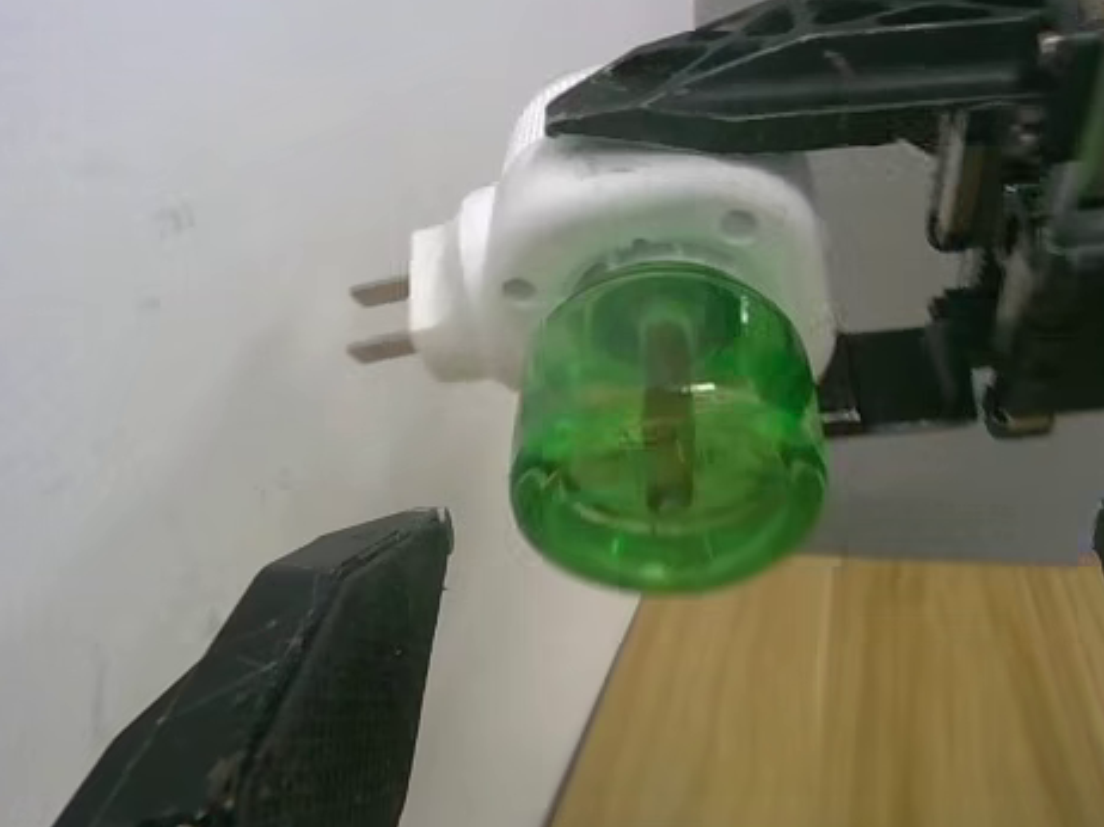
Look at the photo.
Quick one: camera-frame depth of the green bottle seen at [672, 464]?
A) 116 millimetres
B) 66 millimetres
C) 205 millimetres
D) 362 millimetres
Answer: A
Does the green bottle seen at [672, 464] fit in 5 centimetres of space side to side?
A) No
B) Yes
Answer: B
